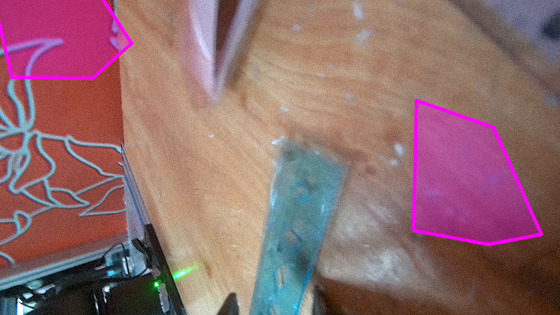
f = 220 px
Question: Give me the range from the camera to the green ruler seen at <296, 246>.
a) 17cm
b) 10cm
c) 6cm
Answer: b)

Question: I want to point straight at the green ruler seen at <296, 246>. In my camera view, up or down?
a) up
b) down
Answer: a)

